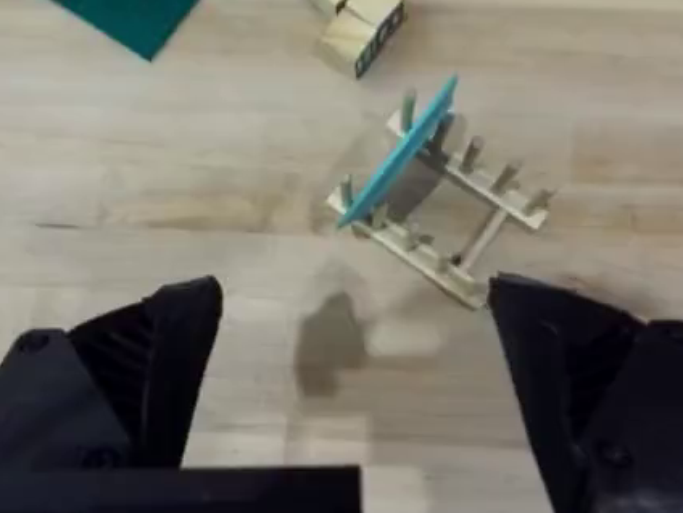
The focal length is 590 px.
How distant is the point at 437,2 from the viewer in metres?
0.44

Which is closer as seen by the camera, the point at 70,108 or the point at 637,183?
the point at 637,183

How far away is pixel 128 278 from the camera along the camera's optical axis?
416 millimetres

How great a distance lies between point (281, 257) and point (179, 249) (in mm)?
72

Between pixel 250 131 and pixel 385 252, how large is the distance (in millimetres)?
133

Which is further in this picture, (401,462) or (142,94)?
(142,94)

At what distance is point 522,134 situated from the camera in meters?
0.42

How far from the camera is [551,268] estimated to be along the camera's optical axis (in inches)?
15.85

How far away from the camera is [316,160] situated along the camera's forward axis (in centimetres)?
42.3

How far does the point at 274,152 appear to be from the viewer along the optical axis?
0.43m

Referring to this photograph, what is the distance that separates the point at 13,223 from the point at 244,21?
22.4 cm

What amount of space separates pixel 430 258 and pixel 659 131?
192mm

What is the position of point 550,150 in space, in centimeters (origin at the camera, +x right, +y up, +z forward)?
(14.9, 7.5, 41.6)

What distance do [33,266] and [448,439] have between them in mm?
312

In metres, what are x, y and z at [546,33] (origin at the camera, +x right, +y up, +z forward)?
(0.152, 0.165, 0.431)

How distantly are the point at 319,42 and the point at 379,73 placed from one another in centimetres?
5.0

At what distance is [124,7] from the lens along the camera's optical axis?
448mm

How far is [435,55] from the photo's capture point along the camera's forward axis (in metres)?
0.43

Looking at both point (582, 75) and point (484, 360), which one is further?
point (582, 75)

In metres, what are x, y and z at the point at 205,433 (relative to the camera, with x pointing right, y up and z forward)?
(-0.091, -0.118, 0.397)

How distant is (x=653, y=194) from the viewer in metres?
0.41
